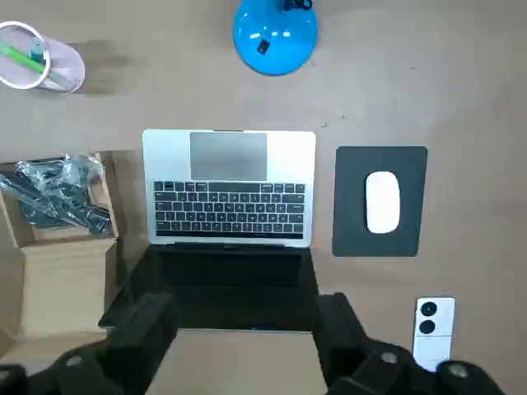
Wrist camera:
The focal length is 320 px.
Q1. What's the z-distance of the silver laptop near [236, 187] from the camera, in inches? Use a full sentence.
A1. The silver laptop near [236, 187] has a depth from the camera of 22.8 inches.

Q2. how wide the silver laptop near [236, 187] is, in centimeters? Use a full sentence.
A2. The true width of the silver laptop near [236, 187] is 20.6 centimeters.

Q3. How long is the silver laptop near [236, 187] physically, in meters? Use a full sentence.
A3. At full length, the silver laptop near [236, 187] measures close to 0.305 meters.

